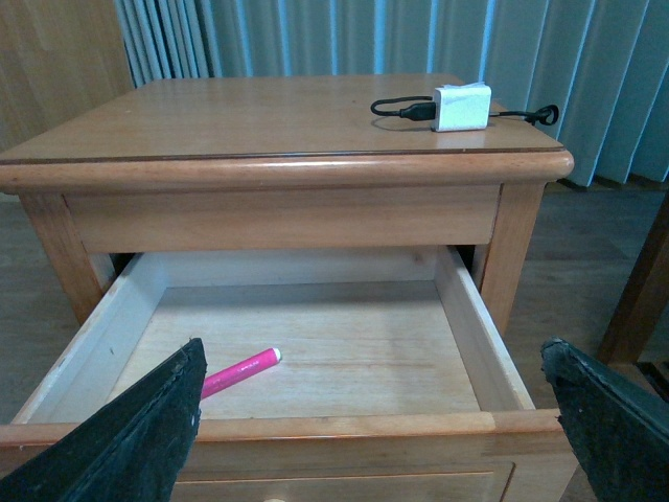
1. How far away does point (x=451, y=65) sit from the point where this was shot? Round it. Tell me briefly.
Point (x=451, y=65) has a depth from the camera of 135 cm.
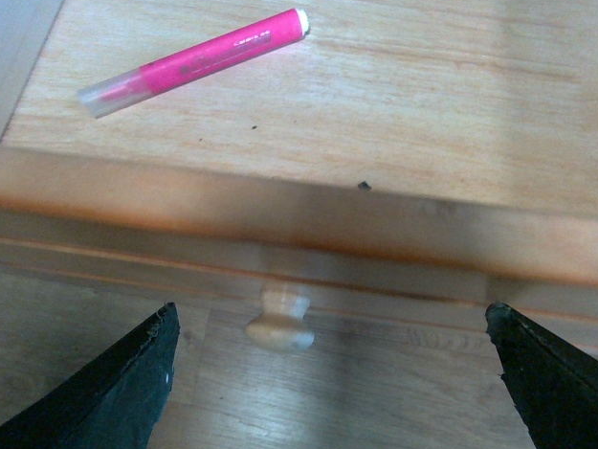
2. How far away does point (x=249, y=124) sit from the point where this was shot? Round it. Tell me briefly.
Point (x=249, y=124) has a depth from the camera of 20 cm.
